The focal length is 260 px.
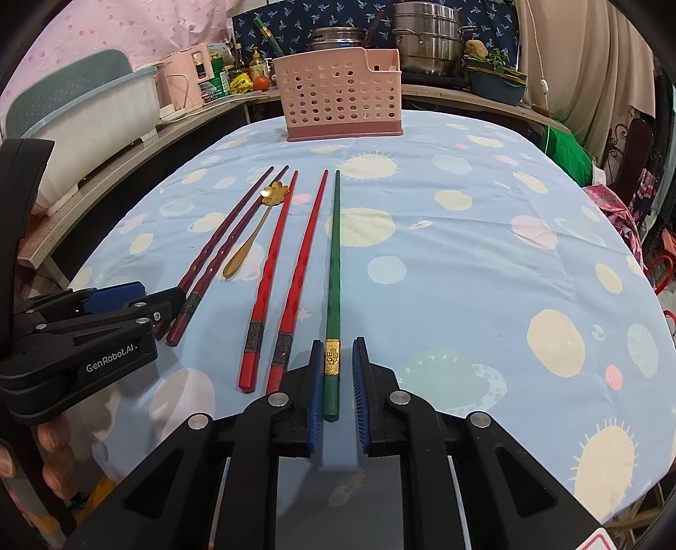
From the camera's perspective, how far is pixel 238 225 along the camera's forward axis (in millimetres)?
212

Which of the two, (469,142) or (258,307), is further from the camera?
(469,142)

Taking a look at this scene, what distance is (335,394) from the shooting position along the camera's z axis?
112mm

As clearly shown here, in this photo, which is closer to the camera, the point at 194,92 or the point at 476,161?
the point at 476,161

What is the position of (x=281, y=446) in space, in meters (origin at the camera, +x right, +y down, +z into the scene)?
(-0.016, 0.046, 0.063)

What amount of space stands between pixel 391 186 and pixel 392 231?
0.071 m

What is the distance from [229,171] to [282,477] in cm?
34.9

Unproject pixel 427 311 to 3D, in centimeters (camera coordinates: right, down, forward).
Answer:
(4.9, 1.5, 14.0)

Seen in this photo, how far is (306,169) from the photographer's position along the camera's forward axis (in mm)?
278

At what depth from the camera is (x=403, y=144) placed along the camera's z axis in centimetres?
30.8

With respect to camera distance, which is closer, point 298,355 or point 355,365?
point 355,365

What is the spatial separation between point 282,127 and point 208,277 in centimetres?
41.3

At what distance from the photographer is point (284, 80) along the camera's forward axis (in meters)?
0.297

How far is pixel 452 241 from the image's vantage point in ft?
0.578

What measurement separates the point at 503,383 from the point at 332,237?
0.145 meters

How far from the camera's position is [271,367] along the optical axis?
4.88 inches

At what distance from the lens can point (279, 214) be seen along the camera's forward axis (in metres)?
0.220

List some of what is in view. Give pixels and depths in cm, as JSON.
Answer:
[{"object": "gold flower spoon", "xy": [253, 230], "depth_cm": 20.8}, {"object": "pink perforated utensil basket", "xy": [341, 97], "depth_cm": 31.1}]
